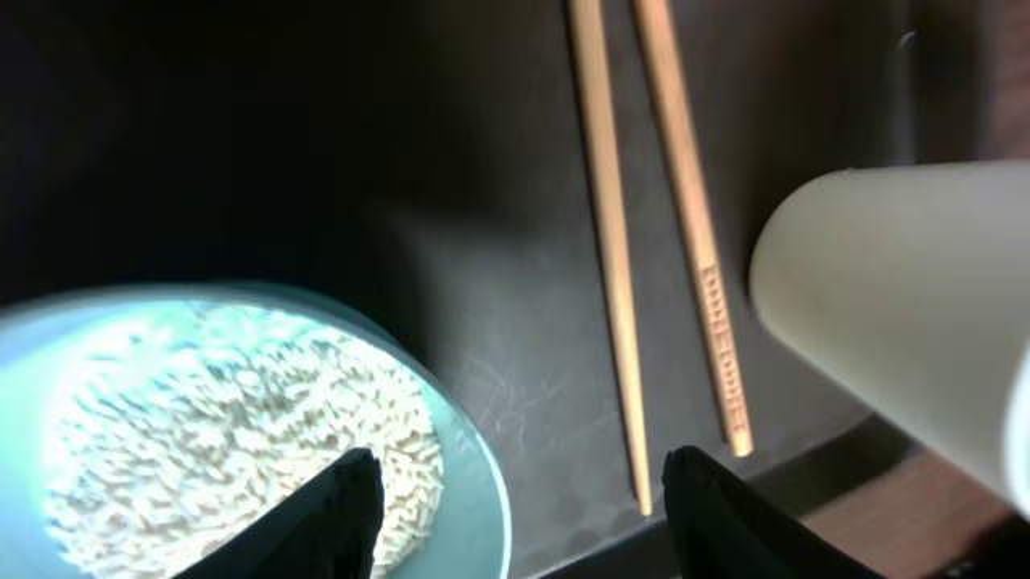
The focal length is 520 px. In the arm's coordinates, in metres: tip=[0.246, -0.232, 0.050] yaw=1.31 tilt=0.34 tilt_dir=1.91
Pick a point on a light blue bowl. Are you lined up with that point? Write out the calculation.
Light blue bowl: at (49, 327)
Spot straight below the gripper: (458, 354)
Offset right in the picture ≈ -0.089 m
Offset up in the picture ≈ 0.021 m
Picture right, in the arm's axes = (cos(yaw), sin(yaw)) = (cos(1.31), sin(1.31)) = (0.258, 0.966)
Picture up, in the arm's axes = (-sin(yaw), cos(yaw)) = (-0.966, 0.258)
Move = offset right · picture right + offset up · picture up = -0.089 · (0.258, 0.966) + 0.021 · (-0.966, 0.258) = (-0.043, -0.081) m
Target = tip + move = (0.246, -0.232) + (-0.043, -0.081) = (0.203, -0.313) m
Distance to move = √((-0.043)² + (-0.081)²) = 0.092 m
Lined up (within 0.02 m)? 0.092 ≥ 0.02, so no
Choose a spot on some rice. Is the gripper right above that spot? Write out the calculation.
Rice: at (190, 441)
Spot straight below the gripper: (458, 354)
Offset right in the picture ≈ -0.068 m
Offset up in the picture ≈ -0.012 m
Picture right, in the arm's axes = (cos(yaw), sin(yaw)) = (cos(1.31), sin(1.31)) = (0.258, 0.966)
Picture up, in the arm's axes = (-sin(yaw), cos(yaw)) = (-0.966, 0.258)
Move = offset right · picture right + offset up · picture up = -0.068 · (0.258, 0.966) + (-0.012) · (-0.966, 0.258) = (-0.006, -0.069) m
Target = tip + move = (0.246, -0.232) + (-0.006, -0.069) = (0.240, -0.301) m
Distance to move = √((-0.006)² + (-0.069)²) = 0.069 m
Lined up (within 0.02 m)? 0.069 ≥ 0.02, so no
